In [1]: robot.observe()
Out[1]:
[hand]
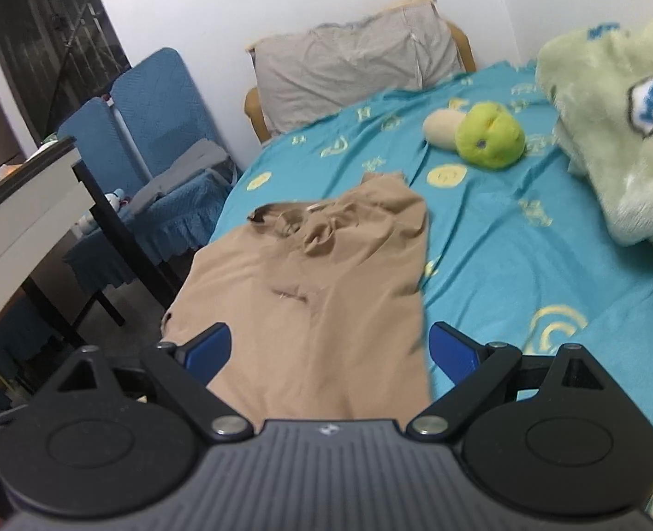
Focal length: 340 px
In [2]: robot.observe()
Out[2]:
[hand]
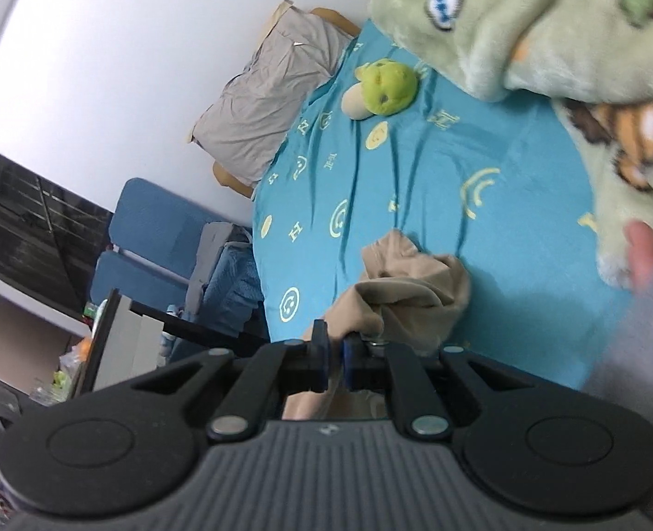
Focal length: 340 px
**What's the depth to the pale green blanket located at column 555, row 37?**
7.5 in, roughly.

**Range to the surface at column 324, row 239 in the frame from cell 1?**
Maybe 16.4 in.

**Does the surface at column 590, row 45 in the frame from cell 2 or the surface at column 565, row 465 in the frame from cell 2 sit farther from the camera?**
Farther: the surface at column 590, row 45 in the frame from cell 2

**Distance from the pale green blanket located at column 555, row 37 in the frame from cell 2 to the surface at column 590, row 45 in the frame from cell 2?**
~1.4 in

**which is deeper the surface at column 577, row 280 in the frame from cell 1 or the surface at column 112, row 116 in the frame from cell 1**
The surface at column 112, row 116 in the frame from cell 1, it's more distant.

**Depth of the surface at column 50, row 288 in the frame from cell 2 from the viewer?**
Roughly 63.8 in from the viewpoint.

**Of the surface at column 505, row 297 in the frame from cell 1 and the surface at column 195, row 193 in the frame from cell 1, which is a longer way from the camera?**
The surface at column 195, row 193 in the frame from cell 1, by depth.

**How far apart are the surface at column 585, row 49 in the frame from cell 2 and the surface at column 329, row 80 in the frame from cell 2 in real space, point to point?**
It comes to 38.6 in.

